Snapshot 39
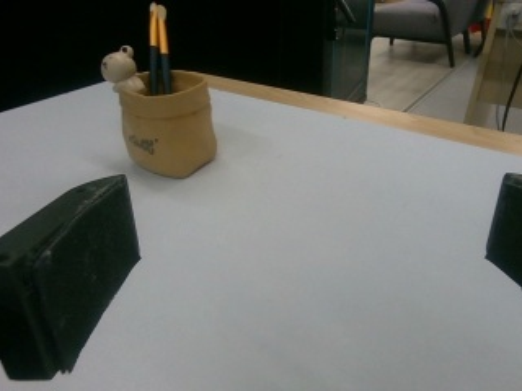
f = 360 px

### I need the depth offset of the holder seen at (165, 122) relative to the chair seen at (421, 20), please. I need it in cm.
-259.3 cm

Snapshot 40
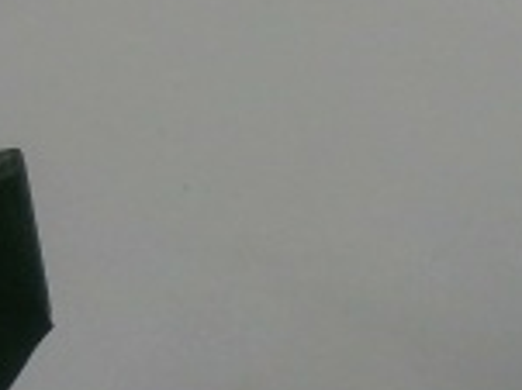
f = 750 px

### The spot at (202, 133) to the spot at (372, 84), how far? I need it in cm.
6.6 cm

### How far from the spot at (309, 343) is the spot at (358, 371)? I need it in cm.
1.5 cm

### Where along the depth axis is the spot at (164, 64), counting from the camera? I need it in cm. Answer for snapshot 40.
30.4 cm

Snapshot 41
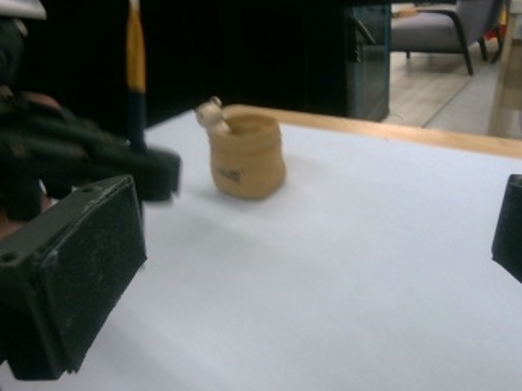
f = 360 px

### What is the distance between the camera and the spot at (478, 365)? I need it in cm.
19.7 cm

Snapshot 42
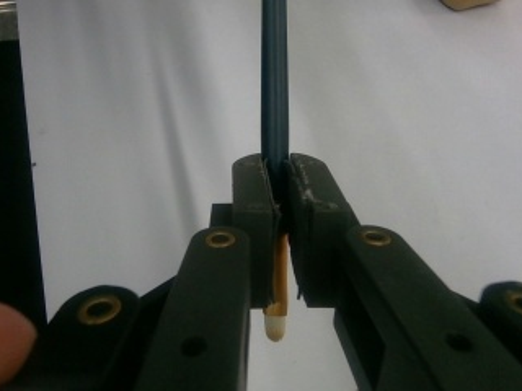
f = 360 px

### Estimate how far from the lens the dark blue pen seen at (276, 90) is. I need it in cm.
10.6 cm

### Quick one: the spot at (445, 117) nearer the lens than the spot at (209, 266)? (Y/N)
N

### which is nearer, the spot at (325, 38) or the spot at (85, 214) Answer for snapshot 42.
the spot at (85, 214)

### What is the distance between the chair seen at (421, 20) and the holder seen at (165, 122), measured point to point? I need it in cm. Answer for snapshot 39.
328.9 cm

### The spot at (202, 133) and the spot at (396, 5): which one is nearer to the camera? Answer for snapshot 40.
the spot at (202, 133)

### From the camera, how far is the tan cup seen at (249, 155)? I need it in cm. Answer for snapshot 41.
36.4 cm

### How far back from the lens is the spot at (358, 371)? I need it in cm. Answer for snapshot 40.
18.1 cm

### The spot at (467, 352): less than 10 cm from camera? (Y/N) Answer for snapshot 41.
N

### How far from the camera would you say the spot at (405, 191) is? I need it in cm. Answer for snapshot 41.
36.3 cm

